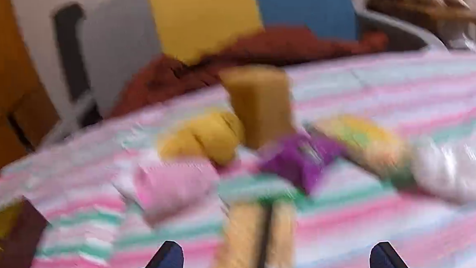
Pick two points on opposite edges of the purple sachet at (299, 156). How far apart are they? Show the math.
Actual size ≈ 4.3 cm
Endpoints: (288, 180), (310, 136)
Size in the image = √((310 − 288)² + (180 − 136)²) = 49 px
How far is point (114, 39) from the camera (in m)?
0.766
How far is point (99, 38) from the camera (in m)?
0.753
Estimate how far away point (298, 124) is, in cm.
29.0
